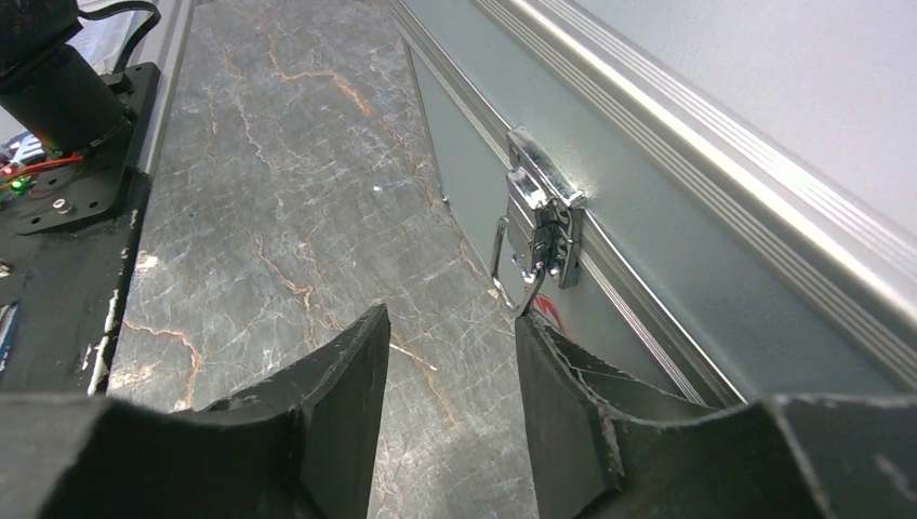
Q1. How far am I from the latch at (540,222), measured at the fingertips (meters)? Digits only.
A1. 0.050

